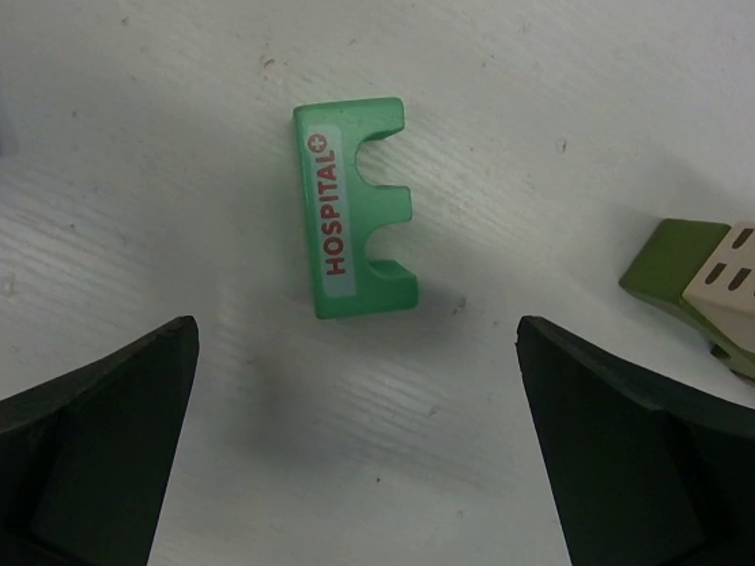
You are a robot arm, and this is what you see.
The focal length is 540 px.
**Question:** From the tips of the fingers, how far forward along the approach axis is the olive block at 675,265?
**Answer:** approx. 2.3 cm

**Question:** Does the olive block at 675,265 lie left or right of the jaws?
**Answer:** right

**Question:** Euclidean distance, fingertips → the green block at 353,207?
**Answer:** approx. 3.1 cm

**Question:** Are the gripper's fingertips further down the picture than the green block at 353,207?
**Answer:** yes

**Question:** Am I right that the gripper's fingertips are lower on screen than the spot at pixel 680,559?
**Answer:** no

